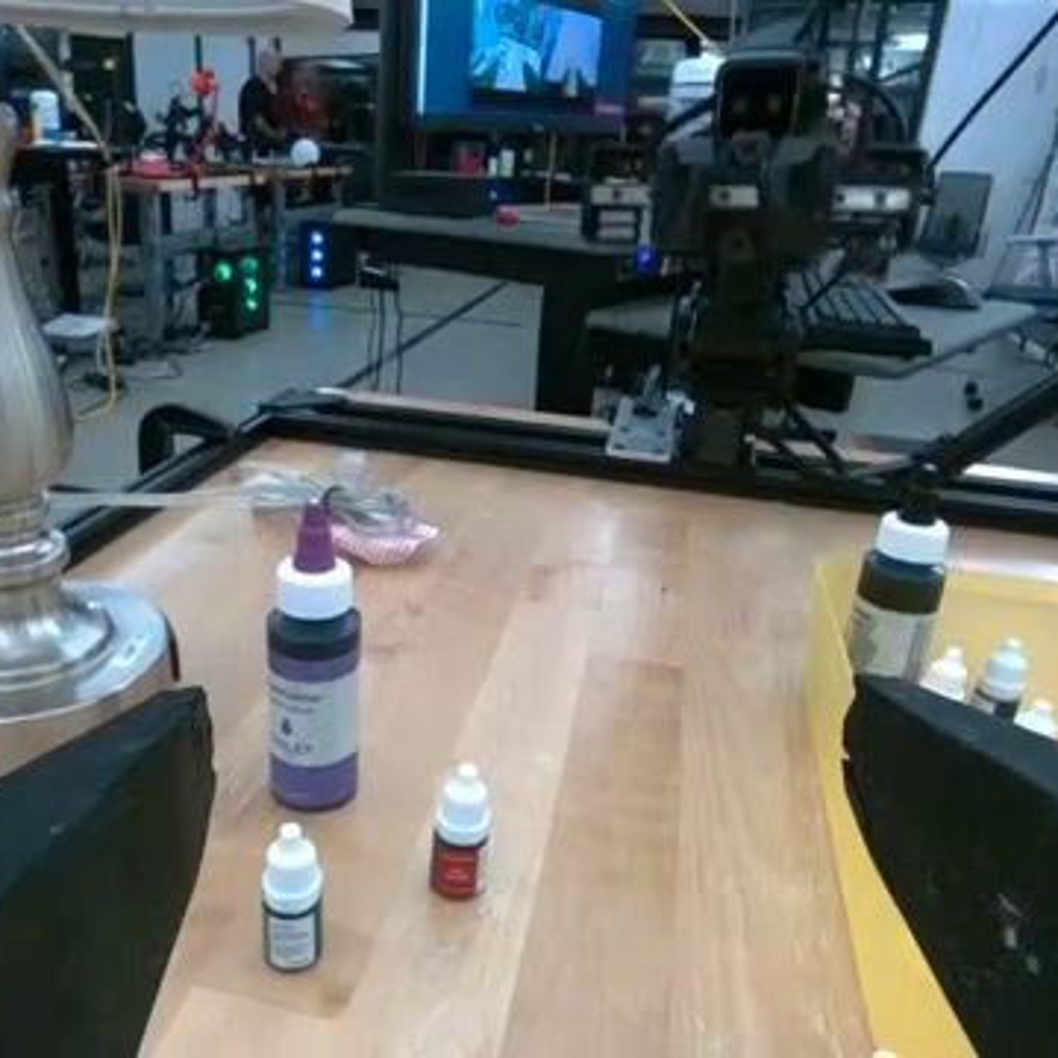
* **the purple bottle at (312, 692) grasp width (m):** 0.032
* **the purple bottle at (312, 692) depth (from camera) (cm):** 33.9
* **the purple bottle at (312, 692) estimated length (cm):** 11.6
